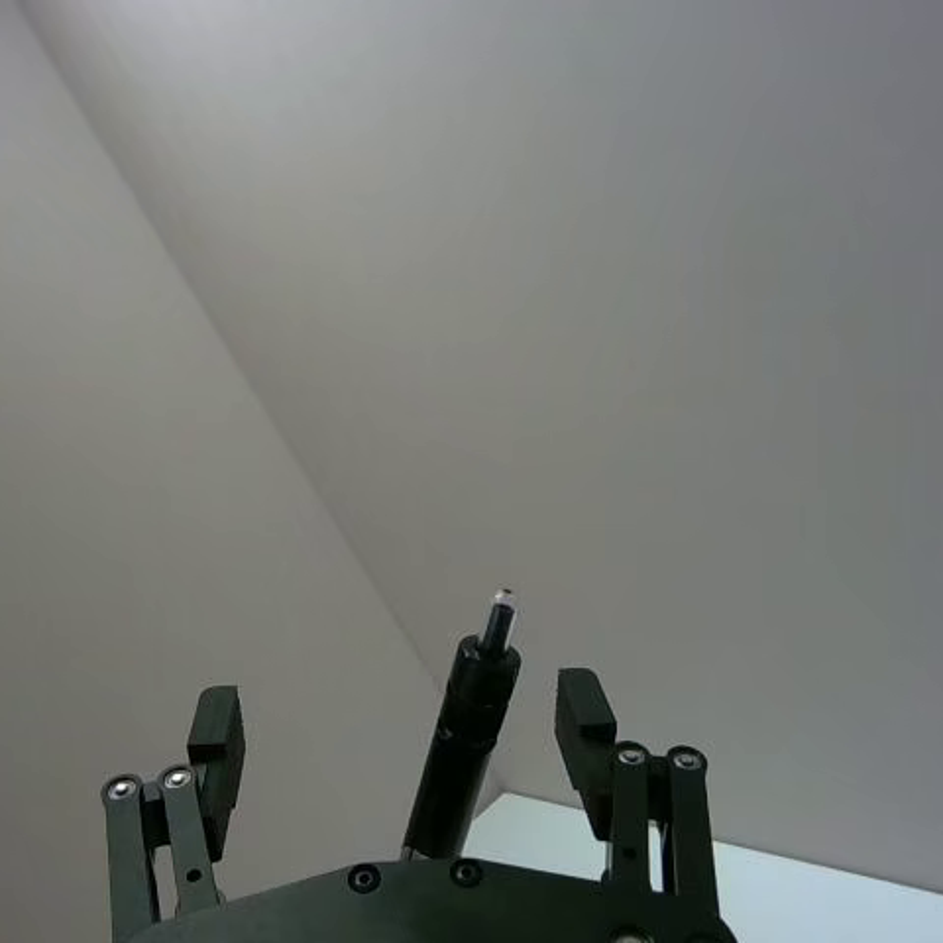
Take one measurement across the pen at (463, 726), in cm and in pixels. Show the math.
Real span ≈ 1.2 cm
Edges: (438, 719), (498, 736)
Span in pixels = √((498 − 438)² + (736 − 719)²) = 62 px
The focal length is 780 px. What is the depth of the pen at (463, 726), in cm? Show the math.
Depth = focal length × real span ÷ span in pixels = 780 × 1.2 ÷ 62 = 15.1 cm
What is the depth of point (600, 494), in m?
0.493
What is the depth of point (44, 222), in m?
0.693
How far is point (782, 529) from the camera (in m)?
0.410
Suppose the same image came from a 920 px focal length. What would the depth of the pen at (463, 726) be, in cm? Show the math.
Depth = focal length × real span ÷ span in pixels = 920 × 1.2 ÷ 62 = 17.8 cm
